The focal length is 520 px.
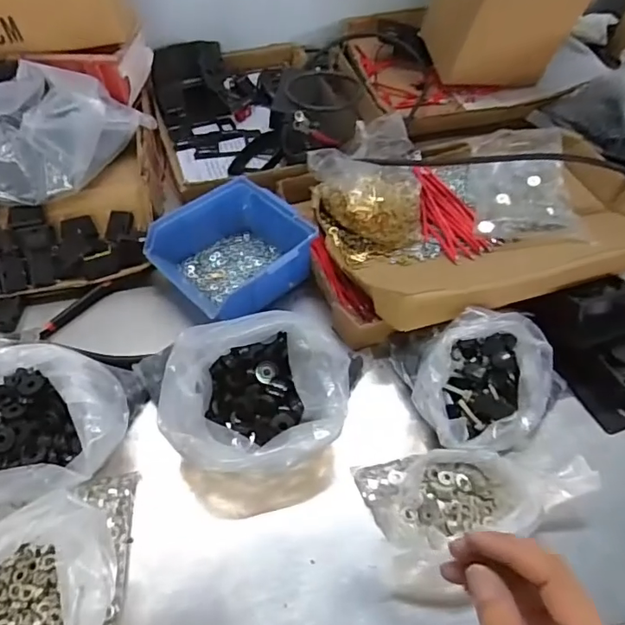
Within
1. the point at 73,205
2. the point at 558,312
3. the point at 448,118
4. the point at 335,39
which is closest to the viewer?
the point at 558,312

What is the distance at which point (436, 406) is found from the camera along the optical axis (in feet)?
1.344

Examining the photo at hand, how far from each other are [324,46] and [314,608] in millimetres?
764

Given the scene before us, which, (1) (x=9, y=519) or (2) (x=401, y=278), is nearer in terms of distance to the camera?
(1) (x=9, y=519)

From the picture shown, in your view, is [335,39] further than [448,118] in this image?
Yes

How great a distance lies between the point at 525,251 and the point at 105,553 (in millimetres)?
472

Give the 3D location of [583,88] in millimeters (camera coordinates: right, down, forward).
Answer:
(351, -294, 728)

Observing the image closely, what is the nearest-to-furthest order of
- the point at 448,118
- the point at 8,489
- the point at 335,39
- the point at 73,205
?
the point at 8,489 < the point at 73,205 < the point at 448,118 < the point at 335,39

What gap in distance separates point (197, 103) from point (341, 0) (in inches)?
12.30

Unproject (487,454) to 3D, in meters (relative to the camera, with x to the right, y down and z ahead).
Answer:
(0.120, 0.098, 0.376)

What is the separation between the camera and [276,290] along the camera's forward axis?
0.516 metres

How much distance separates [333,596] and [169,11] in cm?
81.3

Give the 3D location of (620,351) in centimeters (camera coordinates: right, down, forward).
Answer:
(27.3, 3.5, 50.0)

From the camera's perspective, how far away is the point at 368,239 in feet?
1.833

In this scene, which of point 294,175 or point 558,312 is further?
point 294,175

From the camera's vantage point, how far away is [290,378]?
44.0cm

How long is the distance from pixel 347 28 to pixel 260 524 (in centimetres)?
73.5

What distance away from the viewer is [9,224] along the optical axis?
51.3cm

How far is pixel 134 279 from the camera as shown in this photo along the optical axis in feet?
1.742

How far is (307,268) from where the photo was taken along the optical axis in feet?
1.754

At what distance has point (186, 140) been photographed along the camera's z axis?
0.699 m

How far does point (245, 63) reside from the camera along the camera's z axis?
78.6cm

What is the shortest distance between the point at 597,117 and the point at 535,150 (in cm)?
15.0
